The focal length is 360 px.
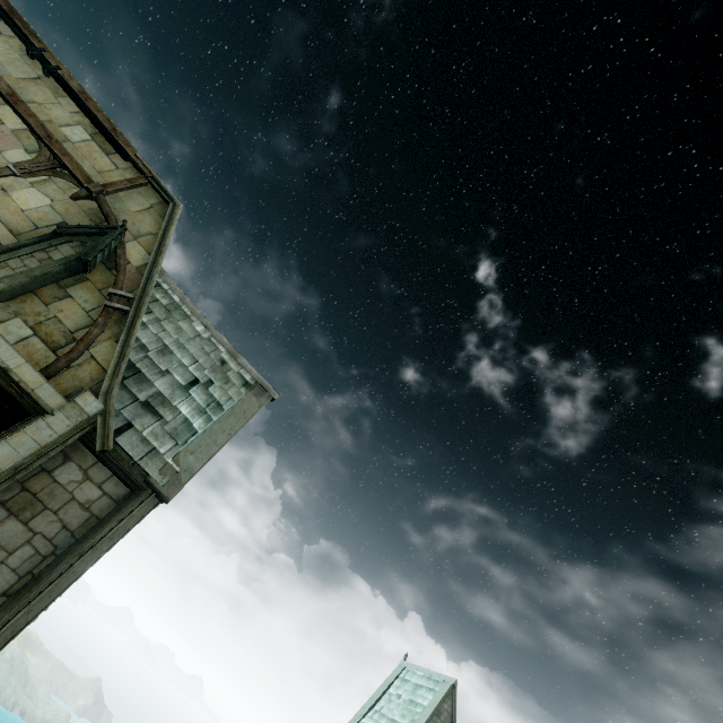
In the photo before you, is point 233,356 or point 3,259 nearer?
point 3,259

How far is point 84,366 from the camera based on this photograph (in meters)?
8.48

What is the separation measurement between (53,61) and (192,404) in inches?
426

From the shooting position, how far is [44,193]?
9312 mm

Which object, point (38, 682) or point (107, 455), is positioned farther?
point (38, 682)

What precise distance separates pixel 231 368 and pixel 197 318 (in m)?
2.15

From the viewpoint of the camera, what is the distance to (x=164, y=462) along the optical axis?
29.5 feet

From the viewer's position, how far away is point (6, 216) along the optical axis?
8.62 meters

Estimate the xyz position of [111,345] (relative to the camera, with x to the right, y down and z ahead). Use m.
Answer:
(-6.21, -0.41, 8.98)

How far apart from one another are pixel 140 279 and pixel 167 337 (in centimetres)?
198

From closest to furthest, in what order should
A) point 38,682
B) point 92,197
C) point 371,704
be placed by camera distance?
point 92,197
point 371,704
point 38,682

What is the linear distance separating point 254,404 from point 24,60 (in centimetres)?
1186

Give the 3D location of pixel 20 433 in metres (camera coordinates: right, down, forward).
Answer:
(-6.76, 1.42, 7.17)

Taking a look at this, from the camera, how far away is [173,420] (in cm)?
989

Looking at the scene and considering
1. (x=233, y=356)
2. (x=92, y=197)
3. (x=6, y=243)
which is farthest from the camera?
(x=233, y=356)

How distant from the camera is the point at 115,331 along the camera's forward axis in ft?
30.0

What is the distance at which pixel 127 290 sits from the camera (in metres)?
9.67

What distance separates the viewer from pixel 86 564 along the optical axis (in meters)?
7.50

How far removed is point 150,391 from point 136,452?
1.93 meters

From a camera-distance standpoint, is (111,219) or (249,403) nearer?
(111,219)

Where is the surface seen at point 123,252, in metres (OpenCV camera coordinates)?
(-6.47, -2.97, 9.84)

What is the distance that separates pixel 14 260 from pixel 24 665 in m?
109

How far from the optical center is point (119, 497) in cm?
820
